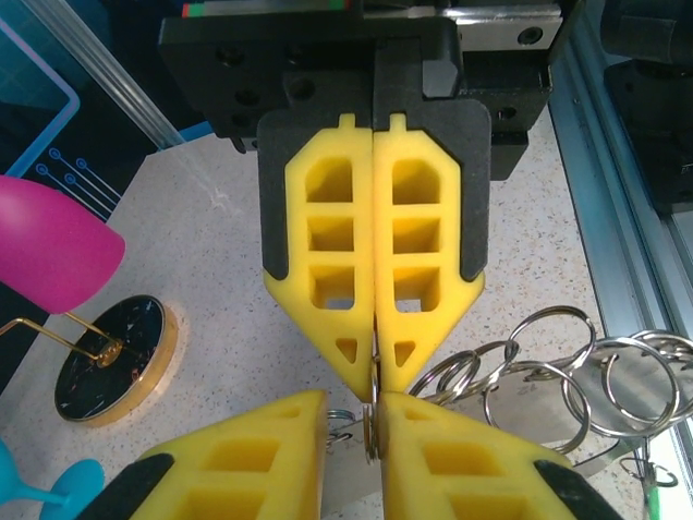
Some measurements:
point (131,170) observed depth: 79.4 centimeters
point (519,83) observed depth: 11.7 centimeters
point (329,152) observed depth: 9.4 centimeters
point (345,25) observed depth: 9.6 centimeters
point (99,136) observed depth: 74.5 centimeters
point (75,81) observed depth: 71.6 centimeters
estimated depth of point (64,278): 31.7 centimeters
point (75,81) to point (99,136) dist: 9.5 centimeters
